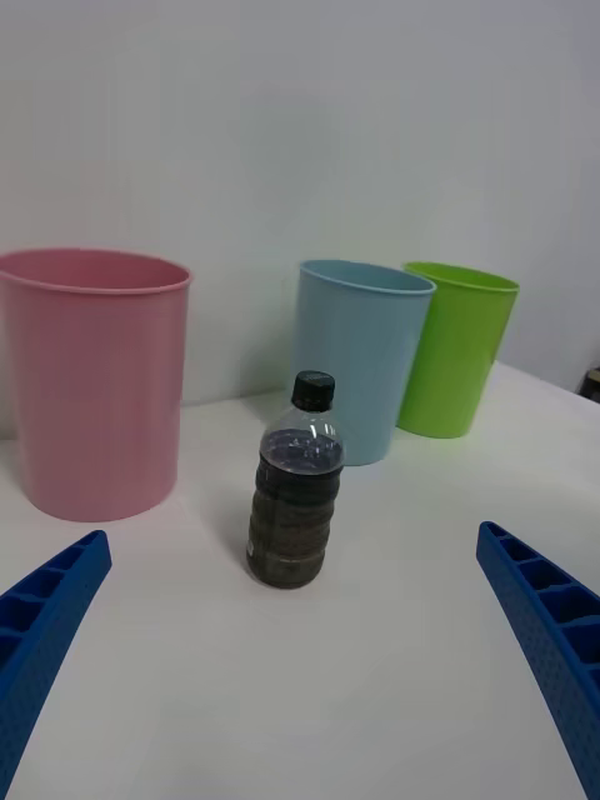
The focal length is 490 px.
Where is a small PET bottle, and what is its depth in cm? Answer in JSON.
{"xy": [294, 503], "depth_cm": 37.6}
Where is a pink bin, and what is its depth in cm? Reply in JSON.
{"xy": [91, 378], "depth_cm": 39.4}
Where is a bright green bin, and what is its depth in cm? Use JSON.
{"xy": [456, 346], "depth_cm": 64.9}
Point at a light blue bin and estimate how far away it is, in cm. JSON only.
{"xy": [360, 356], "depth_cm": 54.6}
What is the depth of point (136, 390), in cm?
41.7
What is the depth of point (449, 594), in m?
0.428
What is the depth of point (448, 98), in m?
0.697
